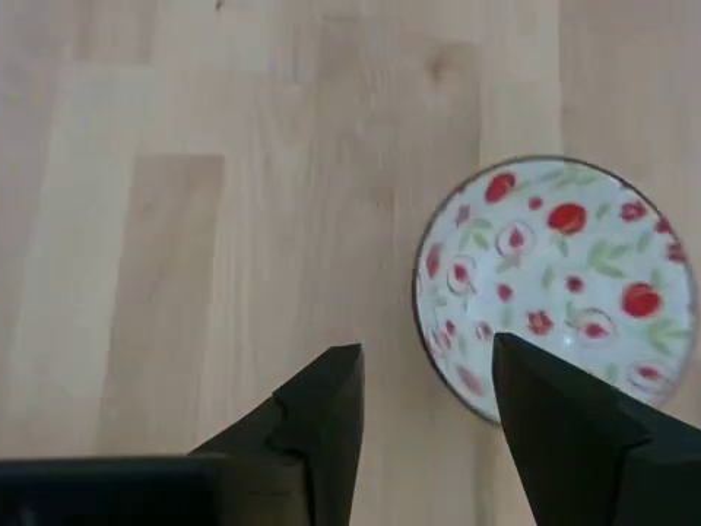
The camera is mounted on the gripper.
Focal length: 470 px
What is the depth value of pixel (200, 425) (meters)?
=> 0.240 meters
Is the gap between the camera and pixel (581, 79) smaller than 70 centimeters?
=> yes
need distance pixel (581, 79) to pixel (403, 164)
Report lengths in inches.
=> 4.7 inches
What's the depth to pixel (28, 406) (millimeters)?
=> 242 millimeters
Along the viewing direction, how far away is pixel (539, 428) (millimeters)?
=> 80 millimeters
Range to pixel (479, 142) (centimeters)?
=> 26.2 centimeters
